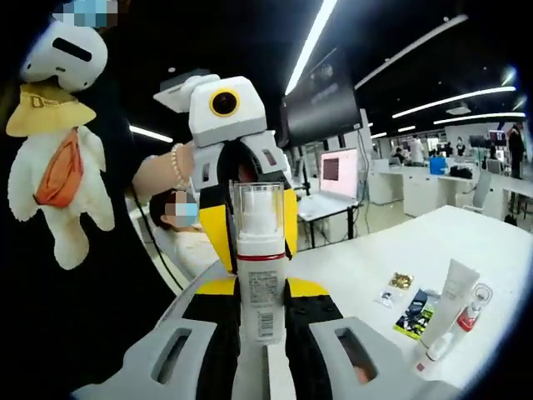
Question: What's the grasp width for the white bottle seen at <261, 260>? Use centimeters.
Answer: 2.7cm.

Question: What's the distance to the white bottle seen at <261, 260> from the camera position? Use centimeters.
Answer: 9.5cm.

